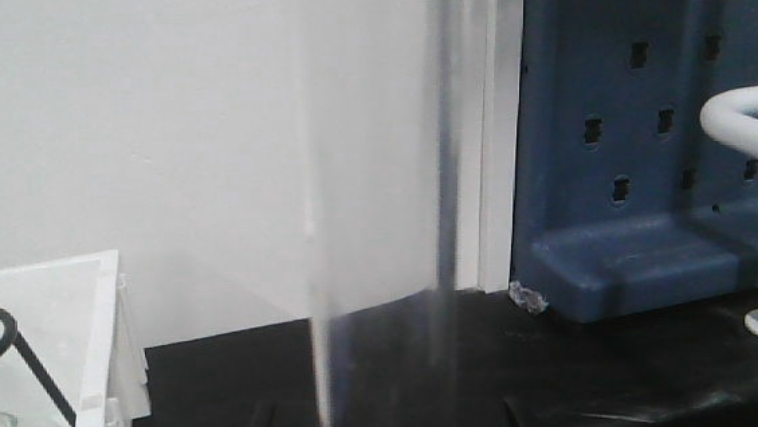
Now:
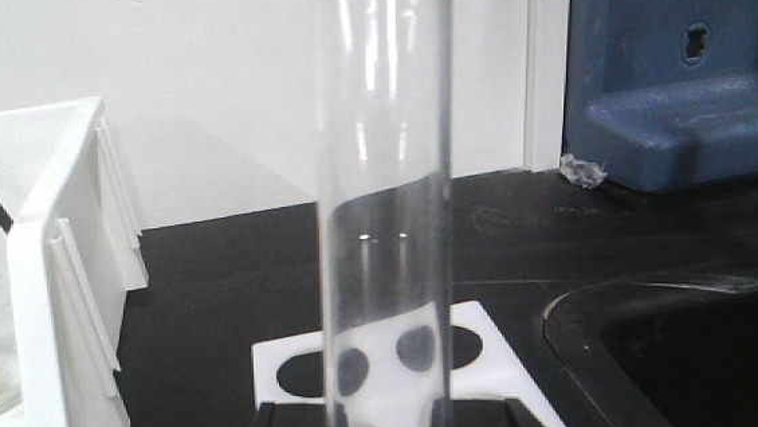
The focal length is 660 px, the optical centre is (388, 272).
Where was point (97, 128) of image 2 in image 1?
[120, 286]
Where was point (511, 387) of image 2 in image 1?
out of view
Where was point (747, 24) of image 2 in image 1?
[663, 175]
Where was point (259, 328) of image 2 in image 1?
out of view
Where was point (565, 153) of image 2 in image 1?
[513, 280]
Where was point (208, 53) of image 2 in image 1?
[207, 200]
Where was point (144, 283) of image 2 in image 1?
[148, 411]
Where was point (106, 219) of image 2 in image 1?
[122, 363]
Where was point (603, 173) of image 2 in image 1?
[545, 303]
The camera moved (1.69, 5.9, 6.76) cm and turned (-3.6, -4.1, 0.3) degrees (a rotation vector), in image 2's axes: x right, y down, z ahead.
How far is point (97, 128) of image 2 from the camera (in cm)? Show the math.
Match in image 1: (120, 286)
Lens distortion: small
With the camera's turn undone = (120, 286) rotated by (3.6, 4.1, -0.3) degrees = (173, 246)
Shift in y = 246 - 128 = 118 px
Pixels from centre = 246 - 272 = -26 px
Depth = (focal length · move down - pixels from centre · move ahead) / shift = (660 · 5.9 - (-26) · 6.76) / 118 = (3894 - (-175.76)) / 118 = 4069.76 / 118 = 34.5 cm
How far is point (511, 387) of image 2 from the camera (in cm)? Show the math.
Match in image 1: out of view, so can't triangulate
Depth by eye ≈ 26.6 cm
